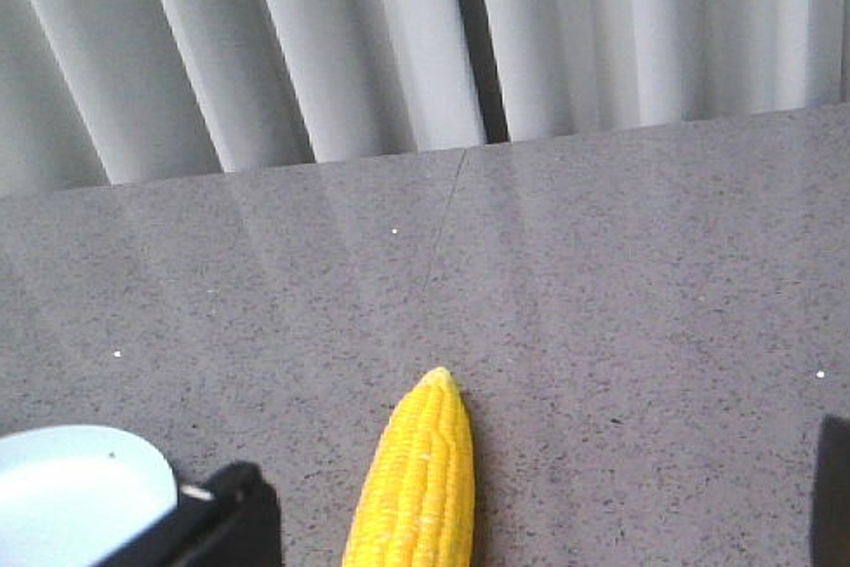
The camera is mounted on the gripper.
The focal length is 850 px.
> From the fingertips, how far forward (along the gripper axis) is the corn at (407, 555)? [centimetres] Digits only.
16.2
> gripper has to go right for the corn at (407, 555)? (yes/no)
No
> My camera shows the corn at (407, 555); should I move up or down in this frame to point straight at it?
down
